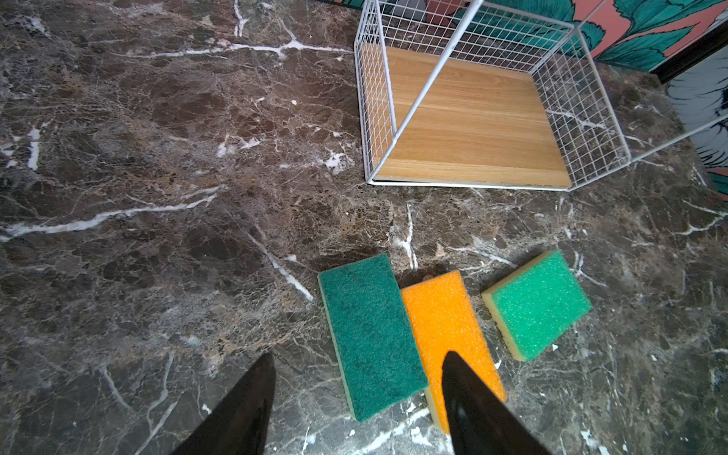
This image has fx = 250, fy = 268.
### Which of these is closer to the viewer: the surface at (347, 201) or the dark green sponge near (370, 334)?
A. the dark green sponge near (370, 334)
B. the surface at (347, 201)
A

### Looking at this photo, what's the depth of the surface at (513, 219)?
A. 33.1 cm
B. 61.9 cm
A

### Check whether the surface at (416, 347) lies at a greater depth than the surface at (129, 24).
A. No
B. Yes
A

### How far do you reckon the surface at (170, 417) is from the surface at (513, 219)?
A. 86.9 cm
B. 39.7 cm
B

